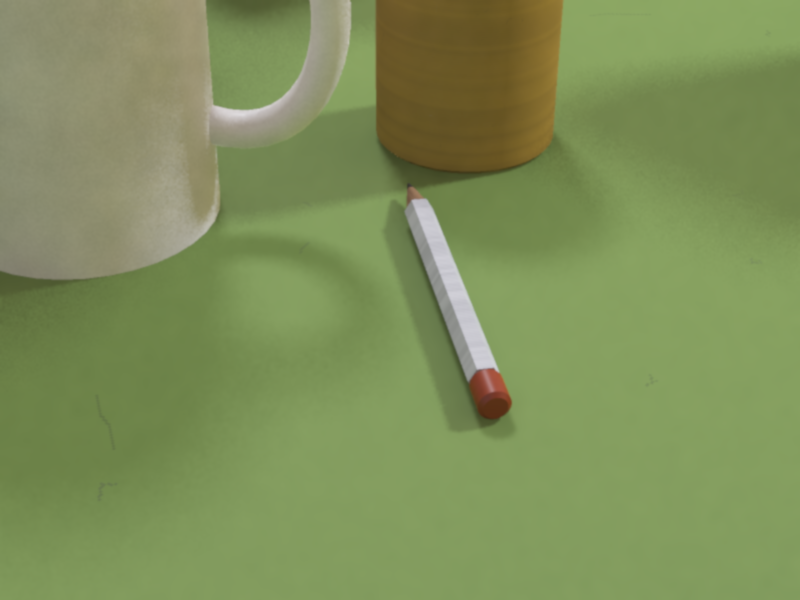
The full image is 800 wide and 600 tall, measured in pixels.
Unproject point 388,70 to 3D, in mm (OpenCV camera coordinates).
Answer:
(-3, -65, 389)

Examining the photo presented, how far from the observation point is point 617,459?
0.292 meters

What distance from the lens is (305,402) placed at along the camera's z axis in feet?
1.007

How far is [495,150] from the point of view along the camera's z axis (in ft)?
1.281

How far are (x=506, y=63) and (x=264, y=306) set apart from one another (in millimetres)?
98

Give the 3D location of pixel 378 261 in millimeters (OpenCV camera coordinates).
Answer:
(-6, -10, 356)

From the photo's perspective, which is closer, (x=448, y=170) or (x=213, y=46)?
(x=448, y=170)

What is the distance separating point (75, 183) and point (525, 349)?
115mm

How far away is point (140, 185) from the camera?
1.117ft

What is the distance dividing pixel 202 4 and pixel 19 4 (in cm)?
5.1

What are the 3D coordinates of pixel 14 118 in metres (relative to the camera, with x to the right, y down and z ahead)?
(-0.090, -0.043, 0.323)

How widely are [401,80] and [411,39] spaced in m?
0.014

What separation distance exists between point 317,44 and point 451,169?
6.5cm

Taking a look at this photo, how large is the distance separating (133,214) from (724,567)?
0.167m

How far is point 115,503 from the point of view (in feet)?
0.916

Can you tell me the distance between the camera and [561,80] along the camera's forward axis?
44.7 cm

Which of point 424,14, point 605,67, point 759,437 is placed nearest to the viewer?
point 759,437

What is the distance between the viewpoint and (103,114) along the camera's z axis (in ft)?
1.068

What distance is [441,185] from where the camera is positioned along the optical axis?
15.32 inches

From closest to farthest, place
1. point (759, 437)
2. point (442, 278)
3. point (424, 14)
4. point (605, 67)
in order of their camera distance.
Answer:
point (759, 437) < point (442, 278) < point (424, 14) < point (605, 67)

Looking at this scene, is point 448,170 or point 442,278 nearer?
point 442,278

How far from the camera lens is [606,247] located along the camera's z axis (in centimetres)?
36.2
